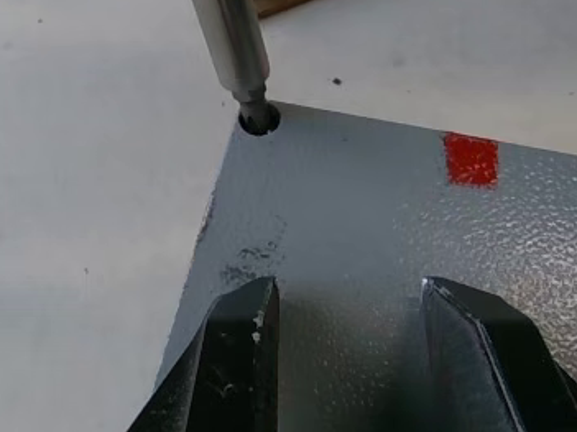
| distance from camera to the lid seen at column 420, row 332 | 99 mm |
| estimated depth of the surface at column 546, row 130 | 188 mm |
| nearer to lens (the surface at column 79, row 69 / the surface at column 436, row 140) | The surface at column 436, row 140 |
